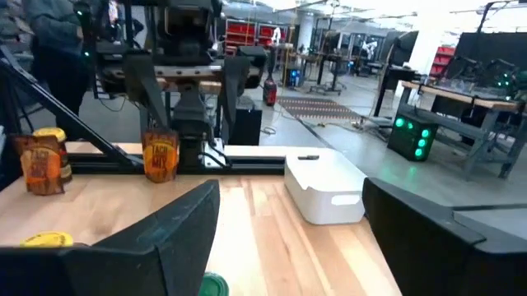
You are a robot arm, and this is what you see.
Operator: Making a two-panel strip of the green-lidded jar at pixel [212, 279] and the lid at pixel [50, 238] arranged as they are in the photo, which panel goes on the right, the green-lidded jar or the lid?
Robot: the green-lidded jar
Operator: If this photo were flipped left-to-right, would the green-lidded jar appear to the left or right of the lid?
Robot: left
